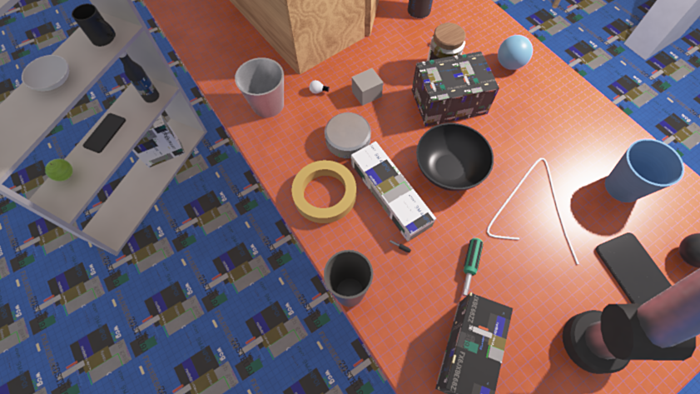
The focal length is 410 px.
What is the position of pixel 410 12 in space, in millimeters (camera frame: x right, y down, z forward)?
(136, -411, 907)

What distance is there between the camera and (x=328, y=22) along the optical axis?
2.586ft

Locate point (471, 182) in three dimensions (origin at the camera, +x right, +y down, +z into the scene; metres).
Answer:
(0.214, -0.025, 0.716)

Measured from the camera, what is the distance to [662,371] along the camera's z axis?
0.596 metres

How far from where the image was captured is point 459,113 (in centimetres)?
77.5

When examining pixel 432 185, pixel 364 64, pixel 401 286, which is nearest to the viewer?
pixel 401 286

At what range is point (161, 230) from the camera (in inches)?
64.90

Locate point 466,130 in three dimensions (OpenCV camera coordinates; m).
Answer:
(0.212, -0.121, 0.737)

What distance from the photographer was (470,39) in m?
0.885

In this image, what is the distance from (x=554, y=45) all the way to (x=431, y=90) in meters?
1.685

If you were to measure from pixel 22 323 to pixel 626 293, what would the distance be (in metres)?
1.861

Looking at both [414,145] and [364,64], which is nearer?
[414,145]

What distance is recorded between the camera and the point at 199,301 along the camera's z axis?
1524 millimetres

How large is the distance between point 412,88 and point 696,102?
72.53 inches

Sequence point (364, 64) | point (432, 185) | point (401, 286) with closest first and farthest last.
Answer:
point (401, 286) < point (432, 185) < point (364, 64)

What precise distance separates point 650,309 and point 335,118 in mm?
547

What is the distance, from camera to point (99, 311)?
151.5 cm

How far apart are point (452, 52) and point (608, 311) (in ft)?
1.661

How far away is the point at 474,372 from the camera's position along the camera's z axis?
0.529 meters

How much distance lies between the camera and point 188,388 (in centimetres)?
140.0

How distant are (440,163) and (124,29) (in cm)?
113.7

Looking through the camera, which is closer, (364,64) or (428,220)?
(428,220)
